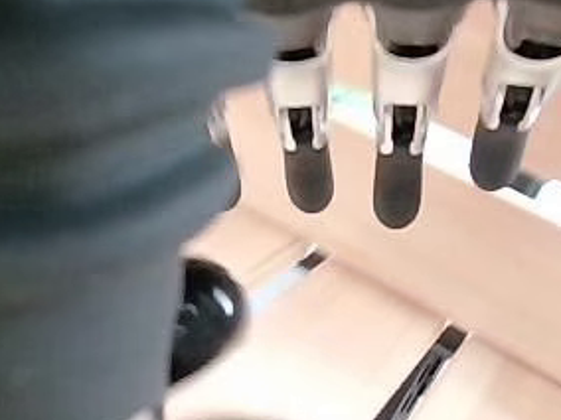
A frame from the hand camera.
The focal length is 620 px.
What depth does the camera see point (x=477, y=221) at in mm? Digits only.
279
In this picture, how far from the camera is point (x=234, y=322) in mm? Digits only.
108
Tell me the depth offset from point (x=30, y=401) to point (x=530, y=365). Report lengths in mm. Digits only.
223
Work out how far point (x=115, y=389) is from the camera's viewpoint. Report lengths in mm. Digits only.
61
